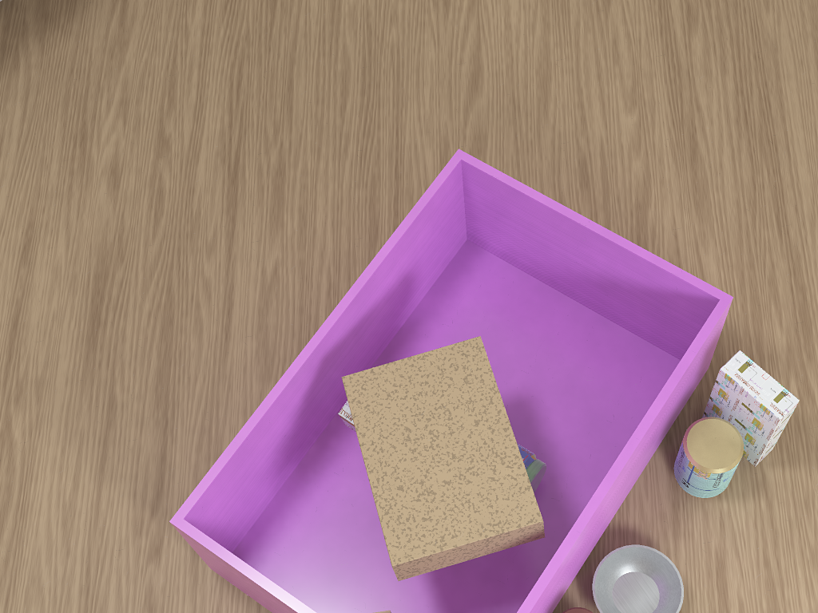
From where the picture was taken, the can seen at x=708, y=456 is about 1.56m away.
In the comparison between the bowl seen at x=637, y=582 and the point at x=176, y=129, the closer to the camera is the bowl seen at x=637, y=582.
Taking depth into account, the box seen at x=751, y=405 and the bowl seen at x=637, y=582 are 0.27m apart.
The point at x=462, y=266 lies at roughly 1.82m from the camera.
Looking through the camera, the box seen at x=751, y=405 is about 1.54m away.
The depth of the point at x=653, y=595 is 1.59m.
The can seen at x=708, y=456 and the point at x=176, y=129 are 0.95m apart.
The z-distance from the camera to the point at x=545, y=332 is 1.76m.
